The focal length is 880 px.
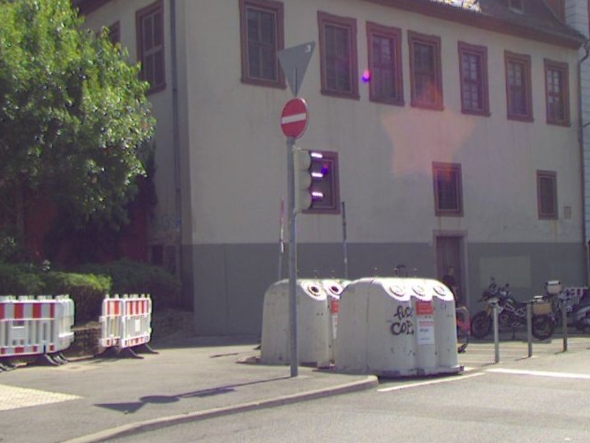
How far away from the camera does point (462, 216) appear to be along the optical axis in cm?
2883

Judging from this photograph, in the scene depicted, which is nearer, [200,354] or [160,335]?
[200,354]

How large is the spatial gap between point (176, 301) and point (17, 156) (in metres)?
7.72

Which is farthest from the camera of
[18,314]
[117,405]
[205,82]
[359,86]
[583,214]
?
[583,214]

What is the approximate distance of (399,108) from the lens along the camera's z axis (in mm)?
27301

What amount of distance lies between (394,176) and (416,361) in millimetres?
13653

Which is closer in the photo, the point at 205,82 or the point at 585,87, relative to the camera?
the point at 205,82

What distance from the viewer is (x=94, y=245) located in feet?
75.0

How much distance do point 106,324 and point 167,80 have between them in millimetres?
9239

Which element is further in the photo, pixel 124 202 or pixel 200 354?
pixel 124 202

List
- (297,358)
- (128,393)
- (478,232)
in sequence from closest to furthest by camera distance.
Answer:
(128,393)
(297,358)
(478,232)

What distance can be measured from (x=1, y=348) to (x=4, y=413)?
15.3 feet

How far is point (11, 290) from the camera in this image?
15218mm

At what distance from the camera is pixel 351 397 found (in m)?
11.0

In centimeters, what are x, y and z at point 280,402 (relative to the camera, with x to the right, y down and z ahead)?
(-18, 206, 1029)

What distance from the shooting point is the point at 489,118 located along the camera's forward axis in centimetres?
3011

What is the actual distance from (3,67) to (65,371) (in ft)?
20.5

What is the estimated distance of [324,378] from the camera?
12.1 m

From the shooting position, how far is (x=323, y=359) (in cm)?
1523

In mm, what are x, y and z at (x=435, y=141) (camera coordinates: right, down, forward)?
(4490, -2450, 28253)

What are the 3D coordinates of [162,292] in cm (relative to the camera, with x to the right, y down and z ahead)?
(-317, 164, 2088)

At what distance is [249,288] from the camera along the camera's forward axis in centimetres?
2309

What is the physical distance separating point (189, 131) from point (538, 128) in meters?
15.0
